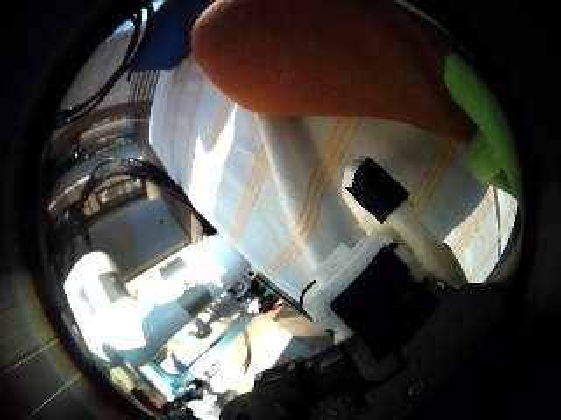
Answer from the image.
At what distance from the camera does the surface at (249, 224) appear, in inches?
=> 5.6 inches
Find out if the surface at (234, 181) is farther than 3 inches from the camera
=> Yes
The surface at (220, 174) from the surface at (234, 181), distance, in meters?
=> 0.023 meters
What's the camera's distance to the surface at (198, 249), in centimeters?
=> 18.9 centimeters
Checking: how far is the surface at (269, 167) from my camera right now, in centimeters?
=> 10.5 centimeters
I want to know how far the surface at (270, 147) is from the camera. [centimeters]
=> 9.6 centimeters
